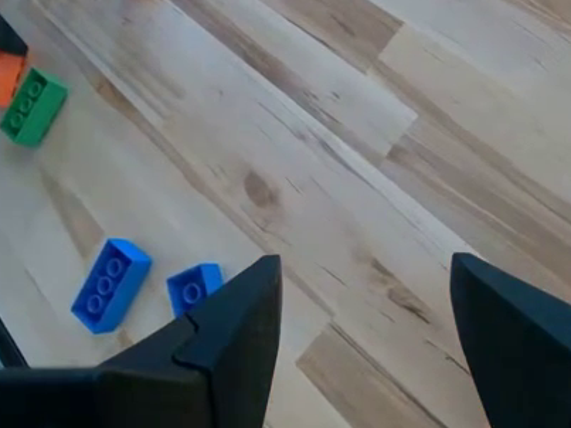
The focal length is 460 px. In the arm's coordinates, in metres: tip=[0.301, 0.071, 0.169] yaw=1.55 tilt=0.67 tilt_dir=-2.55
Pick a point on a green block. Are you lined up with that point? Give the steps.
Green block: at (40, 98)
Where the gripper would land, going straight down: (471, 273)
Gap right in the image ≈ -0.351 m
Gap up in the image ≈ 0.152 m
Image right, in the arm's axes = (cos(yaw), sin(yaw)) = (cos(1.55), sin(1.55)) = (0.021, 1.000)
Image up, in the arm's axes = (-sin(yaw), cos(yaw)) = (-1.000, 0.021)
Move = gap right * image right + gap up * image up = -0.351 * (0.021, 1.000) + 0.152 * (-1.000, 0.021) = (-0.159, -0.348) m
New position = tip + move = (0.301, 0.071) + (-0.159, -0.348) = (0.142, -0.277) m
Length of the move = sqrt((-0.159)^2 + (-0.348)^2) = 0.383 m
Lined up (within 0.02 m)? 0.383 >= 0.02, so no
